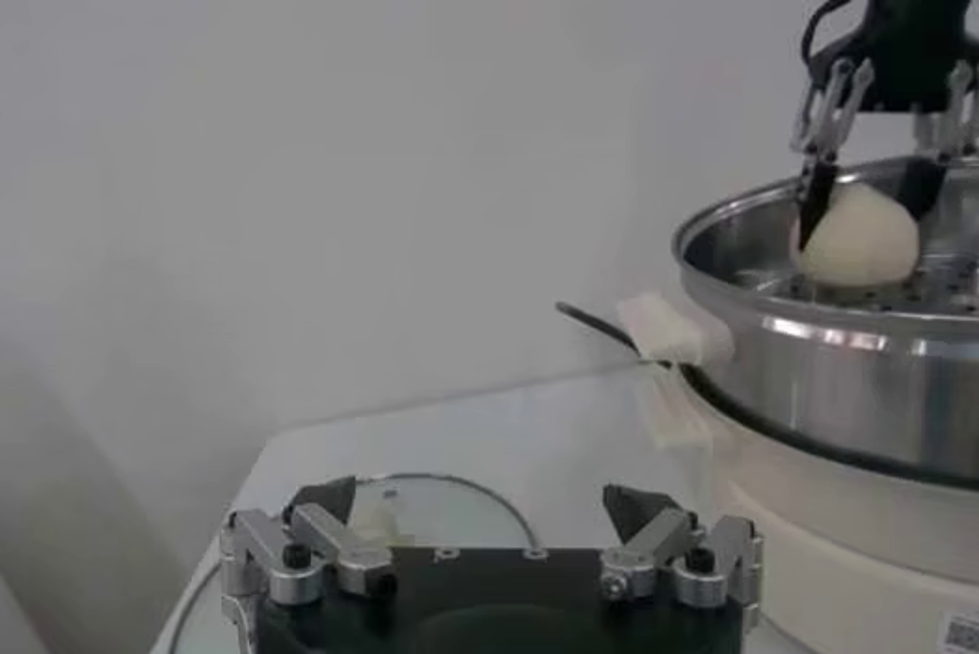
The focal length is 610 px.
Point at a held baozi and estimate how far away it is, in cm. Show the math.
Position in the image: (855, 239)
Edge pixels: (855, 183), (855, 286)
Size in the image = 286 - 183 = 103 px
Real size ≈ 6.8 cm
Depth = focal length × real size / size in the image = 610 × 6.8 / 103 = 40.3 cm
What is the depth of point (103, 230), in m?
0.619
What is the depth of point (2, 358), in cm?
67.4
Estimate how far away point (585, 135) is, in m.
0.573
